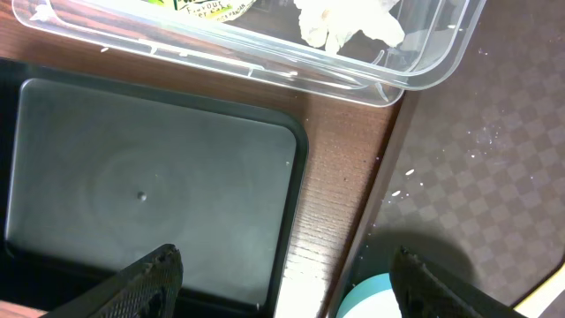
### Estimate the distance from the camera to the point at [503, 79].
I'd say 21.8cm.

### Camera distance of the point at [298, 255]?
The point at [298, 255] sits about 24.7cm away.

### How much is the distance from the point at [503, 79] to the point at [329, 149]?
Around 14.3cm, point to point.

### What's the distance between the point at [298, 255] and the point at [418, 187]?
Somewhere around 11.4cm.

